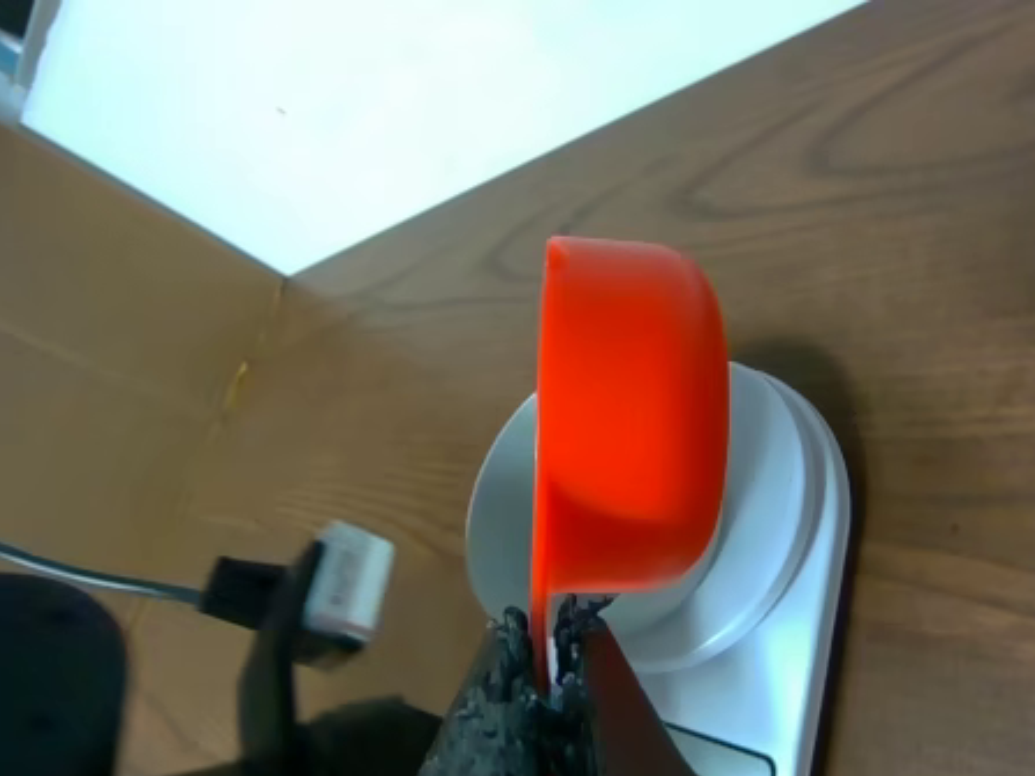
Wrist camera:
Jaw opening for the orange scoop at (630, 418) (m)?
0.025
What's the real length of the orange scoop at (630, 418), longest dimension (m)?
0.048
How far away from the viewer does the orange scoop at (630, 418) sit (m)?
0.091
